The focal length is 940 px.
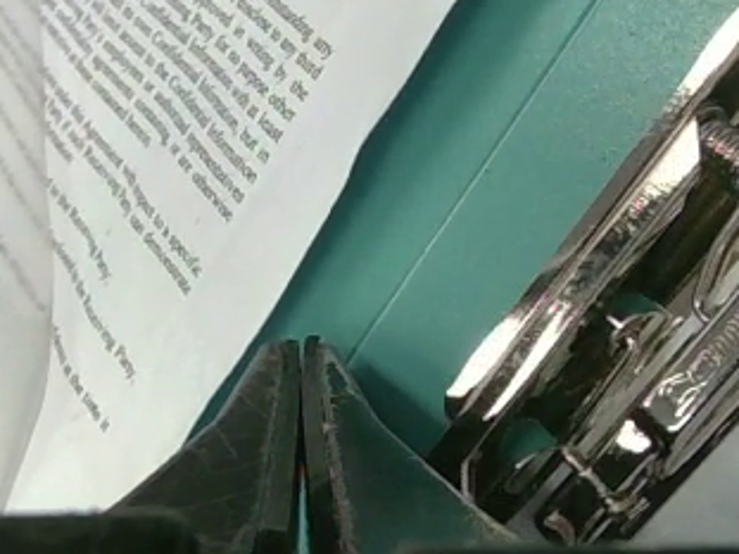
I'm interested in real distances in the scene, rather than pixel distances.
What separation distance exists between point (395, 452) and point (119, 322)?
0.11m

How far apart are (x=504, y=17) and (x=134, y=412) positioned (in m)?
0.10

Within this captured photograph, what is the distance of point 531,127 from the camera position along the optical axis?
0.447ft

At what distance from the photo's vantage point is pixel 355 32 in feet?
0.52

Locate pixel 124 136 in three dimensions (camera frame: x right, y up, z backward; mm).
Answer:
(-53, 30, -197)

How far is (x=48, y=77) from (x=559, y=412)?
0.15m

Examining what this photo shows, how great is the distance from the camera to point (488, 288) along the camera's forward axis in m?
0.13

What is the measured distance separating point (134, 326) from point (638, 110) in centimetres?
10.8

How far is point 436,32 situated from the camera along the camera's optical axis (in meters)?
0.15

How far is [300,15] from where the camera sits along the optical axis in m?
0.17

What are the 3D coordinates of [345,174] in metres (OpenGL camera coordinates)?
(-0.004, 0.017, -0.157)

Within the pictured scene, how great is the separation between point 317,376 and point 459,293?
2.5cm

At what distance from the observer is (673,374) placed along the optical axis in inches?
4.51

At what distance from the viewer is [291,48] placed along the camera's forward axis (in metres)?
0.17

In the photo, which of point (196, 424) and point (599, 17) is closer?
point (599, 17)

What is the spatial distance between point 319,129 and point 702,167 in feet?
0.22

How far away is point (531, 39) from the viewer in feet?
0.45

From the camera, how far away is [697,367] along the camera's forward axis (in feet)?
0.37

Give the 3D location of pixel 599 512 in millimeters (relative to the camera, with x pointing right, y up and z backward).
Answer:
(28, -29, -116)

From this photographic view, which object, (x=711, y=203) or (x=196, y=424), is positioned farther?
(x=196, y=424)

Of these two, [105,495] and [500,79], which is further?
[105,495]

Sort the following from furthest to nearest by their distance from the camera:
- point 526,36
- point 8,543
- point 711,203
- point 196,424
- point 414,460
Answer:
point 196,424 > point 526,36 > point 711,203 > point 414,460 > point 8,543

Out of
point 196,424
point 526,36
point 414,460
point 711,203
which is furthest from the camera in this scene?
point 196,424
